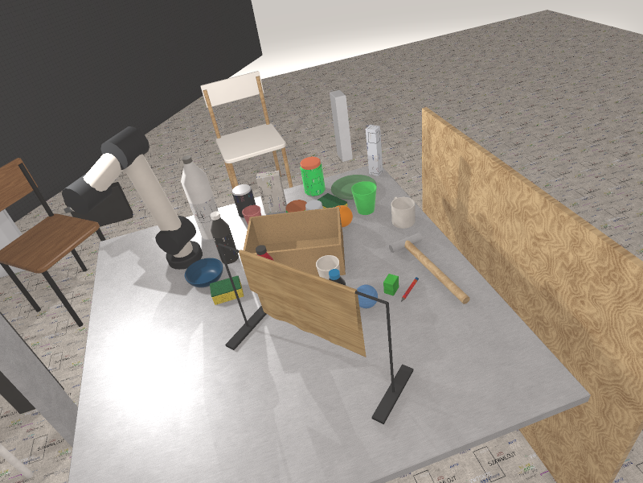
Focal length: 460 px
[request] Would you say the cup at (366,200) sits under 4m away from the camera? Yes or no?
[reply] yes
[request] Which is farther out, the box at (374,150) or the spot at (324,261)?
[reply] In terms of distance to the camera, between the box at (374,150) and the spot at (324,261) the larger belongs to the box at (374,150).
[request] What's the range from the camera to the can at (243,197) in metres?
[reply] Looking through the camera, the can at (243,197) is about 1.69m away.
